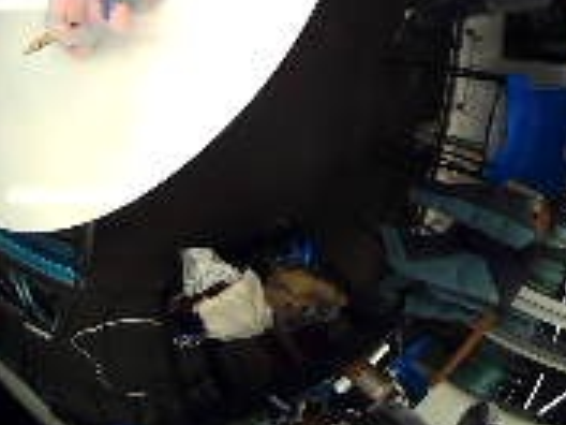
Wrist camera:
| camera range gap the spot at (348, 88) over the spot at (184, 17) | 95.4 centimetres. |
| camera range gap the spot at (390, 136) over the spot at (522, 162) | 80.2 centimetres. |
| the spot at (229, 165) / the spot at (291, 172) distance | 33.2 centimetres. |
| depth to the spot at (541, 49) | 85.4 centimetres. |
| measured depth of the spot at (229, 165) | 114.2 centimetres. |
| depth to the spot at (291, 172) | 129.8 centimetres. |
